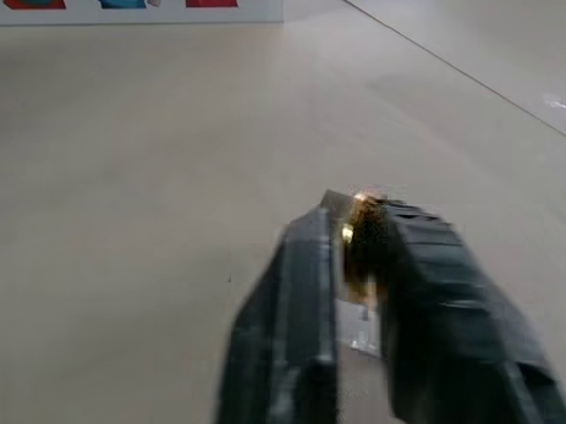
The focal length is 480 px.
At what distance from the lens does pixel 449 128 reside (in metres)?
0.199

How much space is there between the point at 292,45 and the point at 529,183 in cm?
12.8

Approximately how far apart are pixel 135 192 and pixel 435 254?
4.52 inches

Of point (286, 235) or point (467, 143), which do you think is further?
point (467, 143)

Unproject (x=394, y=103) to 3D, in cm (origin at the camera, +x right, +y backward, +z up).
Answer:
(4.9, -20.9, 4.8)

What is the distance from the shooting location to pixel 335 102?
0.207 meters

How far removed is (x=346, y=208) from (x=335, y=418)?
1.92 inches

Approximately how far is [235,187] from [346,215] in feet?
0.244

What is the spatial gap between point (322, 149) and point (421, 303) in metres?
0.123

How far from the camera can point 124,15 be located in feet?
0.775

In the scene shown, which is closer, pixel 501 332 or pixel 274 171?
pixel 501 332

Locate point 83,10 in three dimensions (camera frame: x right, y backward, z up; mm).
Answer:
(-97, -231, 98)

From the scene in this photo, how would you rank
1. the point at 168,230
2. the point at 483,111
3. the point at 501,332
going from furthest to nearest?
the point at 483,111 → the point at 168,230 → the point at 501,332

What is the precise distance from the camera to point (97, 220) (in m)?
0.154

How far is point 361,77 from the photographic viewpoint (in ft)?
0.725

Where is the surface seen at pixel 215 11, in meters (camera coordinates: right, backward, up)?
(-0.034, -0.242, 0.102)

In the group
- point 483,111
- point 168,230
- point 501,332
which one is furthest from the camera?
point 483,111

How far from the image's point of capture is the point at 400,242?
3.15 inches

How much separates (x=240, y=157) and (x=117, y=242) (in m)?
0.055

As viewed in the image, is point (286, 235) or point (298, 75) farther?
point (298, 75)

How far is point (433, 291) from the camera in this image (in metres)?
0.067

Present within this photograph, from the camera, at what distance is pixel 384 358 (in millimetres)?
83

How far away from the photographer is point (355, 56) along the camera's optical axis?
23.3 cm
